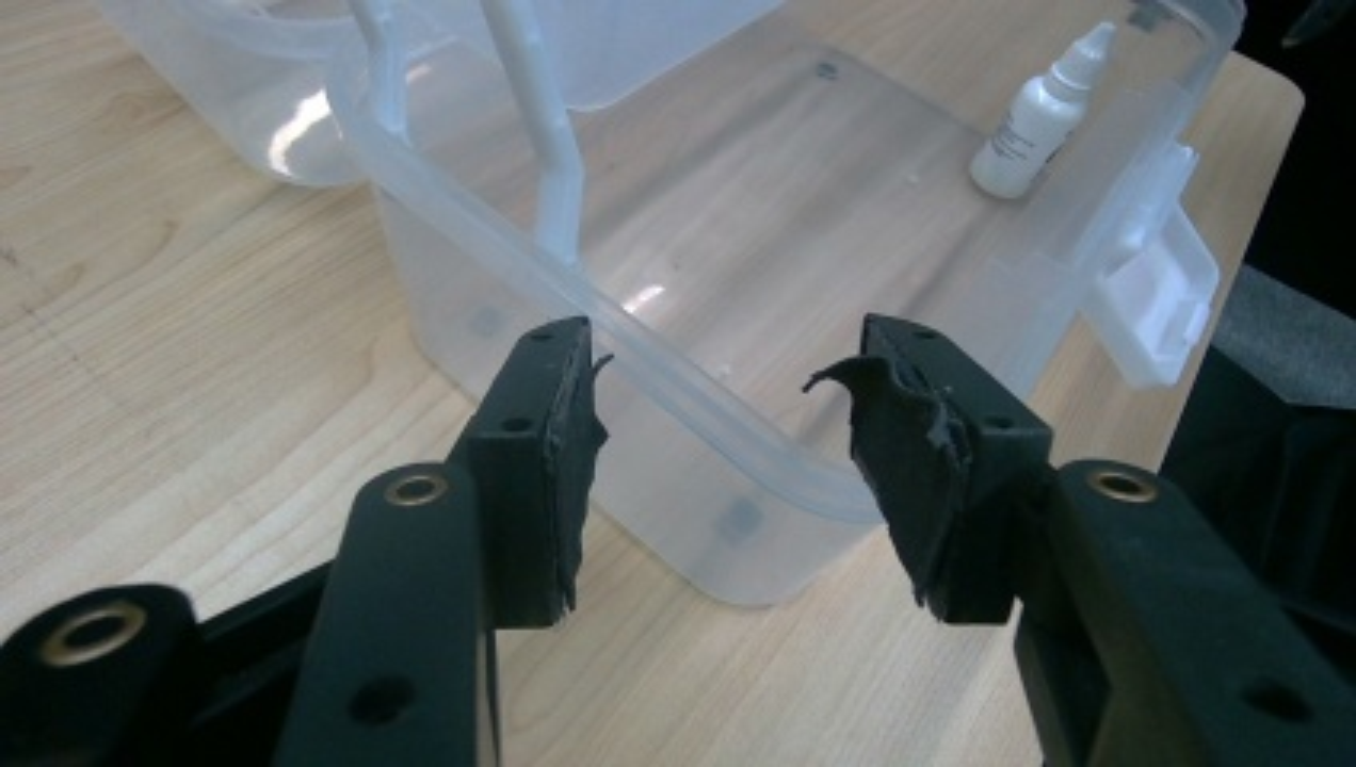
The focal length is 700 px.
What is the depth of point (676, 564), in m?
0.217
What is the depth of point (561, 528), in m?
0.082
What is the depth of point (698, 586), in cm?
21.8
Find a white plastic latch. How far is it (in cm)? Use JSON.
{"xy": [1156, 295], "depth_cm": 23.2}
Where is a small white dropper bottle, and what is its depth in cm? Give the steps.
Location: (1037, 123)
Endpoints: (1024, 88), (1075, 127)
Size in the image = √((1075 − 1024)² + (127 − 88)²) = 64 px
True size ≈ 2.9 cm
Distance from the camera = focal length × true size ÷ size in the image = 700 × 2.9 ÷ 64 = 31.7 cm
